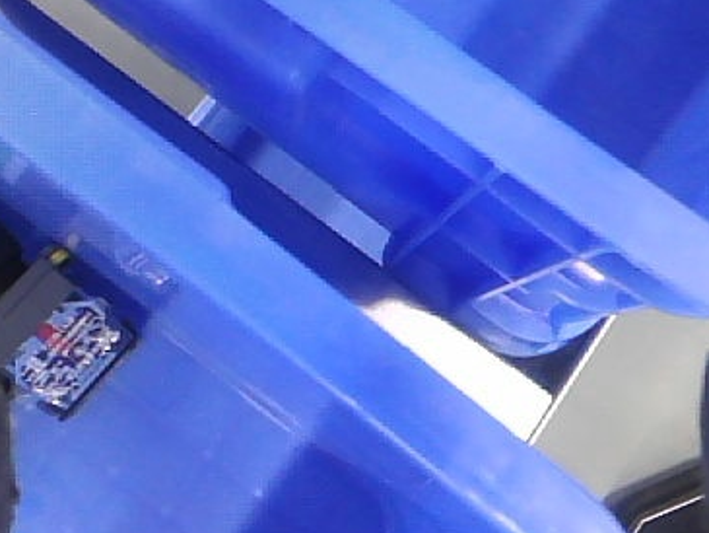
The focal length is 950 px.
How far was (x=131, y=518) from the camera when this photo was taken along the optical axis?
0.311 meters

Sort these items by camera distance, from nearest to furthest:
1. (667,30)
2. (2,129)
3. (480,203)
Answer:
1. (2,129)
2. (480,203)
3. (667,30)

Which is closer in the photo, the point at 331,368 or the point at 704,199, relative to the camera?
the point at 331,368

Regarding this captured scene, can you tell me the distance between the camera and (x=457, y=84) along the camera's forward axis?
0.178 metres

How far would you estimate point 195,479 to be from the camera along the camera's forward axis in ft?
1.031

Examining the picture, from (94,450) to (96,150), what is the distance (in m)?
0.168

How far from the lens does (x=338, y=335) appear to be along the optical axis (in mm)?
168

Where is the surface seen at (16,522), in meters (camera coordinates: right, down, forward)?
(-0.105, 0.079, 0.306)

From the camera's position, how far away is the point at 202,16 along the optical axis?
0.194 meters

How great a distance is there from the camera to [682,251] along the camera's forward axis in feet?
0.585

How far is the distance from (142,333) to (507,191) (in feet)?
0.524

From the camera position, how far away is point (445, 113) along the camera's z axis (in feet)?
0.582

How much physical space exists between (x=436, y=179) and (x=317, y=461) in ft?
0.427

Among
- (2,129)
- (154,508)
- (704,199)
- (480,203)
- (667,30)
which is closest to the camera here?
(2,129)

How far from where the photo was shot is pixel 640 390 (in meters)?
1.084

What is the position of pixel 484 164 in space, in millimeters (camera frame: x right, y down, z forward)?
(25, -20, 187)

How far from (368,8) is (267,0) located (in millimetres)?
19

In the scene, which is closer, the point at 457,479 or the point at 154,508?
the point at 457,479

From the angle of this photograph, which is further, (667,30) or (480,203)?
(667,30)

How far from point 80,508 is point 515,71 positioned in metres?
0.213

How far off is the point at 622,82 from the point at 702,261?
194 mm

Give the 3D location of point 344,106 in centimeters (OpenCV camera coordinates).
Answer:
(-0.2, -3.5, 20.9)

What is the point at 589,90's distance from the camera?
13.98 inches
